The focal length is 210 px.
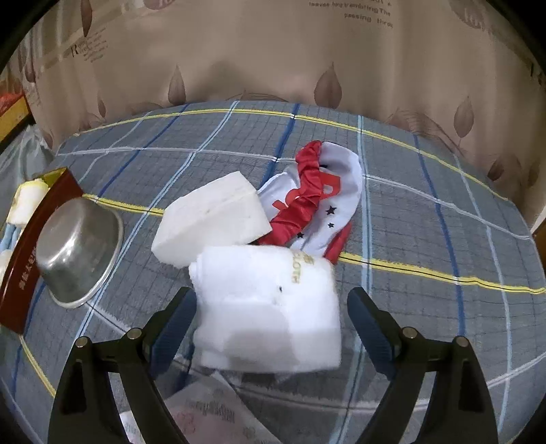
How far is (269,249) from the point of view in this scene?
0.112 metres

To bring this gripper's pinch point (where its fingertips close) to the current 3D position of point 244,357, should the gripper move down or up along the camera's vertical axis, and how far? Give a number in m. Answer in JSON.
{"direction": "down", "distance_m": 0.025}

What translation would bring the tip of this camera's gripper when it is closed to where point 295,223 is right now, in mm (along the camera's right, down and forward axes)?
(14, -42, 10)

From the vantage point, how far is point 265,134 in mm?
262

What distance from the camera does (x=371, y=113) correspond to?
28.3cm

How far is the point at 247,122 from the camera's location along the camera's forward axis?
0.281 m

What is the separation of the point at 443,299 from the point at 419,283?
0.031 meters

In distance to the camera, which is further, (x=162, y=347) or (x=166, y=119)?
(x=166, y=119)

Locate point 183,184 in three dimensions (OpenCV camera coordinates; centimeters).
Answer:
(-9.5, -5.0, 20.7)

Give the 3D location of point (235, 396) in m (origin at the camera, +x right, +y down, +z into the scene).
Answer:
(-0.022, 0.098, 0.096)

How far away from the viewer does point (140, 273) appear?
0.473ft

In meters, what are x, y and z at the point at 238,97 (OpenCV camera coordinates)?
(-0.061, -0.240, 0.317)

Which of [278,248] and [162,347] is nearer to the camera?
[162,347]

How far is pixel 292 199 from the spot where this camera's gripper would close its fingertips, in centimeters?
7.4

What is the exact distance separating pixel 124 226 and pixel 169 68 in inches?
12.76

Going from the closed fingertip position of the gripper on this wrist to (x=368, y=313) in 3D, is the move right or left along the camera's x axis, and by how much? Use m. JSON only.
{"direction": "right", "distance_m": 0.042}

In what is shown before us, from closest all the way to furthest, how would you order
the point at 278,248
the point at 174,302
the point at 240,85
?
the point at 174,302 < the point at 278,248 < the point at 240,85

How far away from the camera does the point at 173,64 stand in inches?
10.48

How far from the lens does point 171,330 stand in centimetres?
7.4

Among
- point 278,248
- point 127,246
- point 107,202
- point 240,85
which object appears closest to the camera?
point 278,248

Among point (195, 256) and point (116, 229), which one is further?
point (116, 229)

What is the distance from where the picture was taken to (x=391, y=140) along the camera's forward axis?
0.263 metres

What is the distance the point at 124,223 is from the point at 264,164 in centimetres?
16.3

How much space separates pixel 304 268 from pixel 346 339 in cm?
6.2

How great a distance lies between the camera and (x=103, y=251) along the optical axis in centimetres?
14.5

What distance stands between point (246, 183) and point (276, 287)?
0.218 ft

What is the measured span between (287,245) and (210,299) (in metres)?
0.066
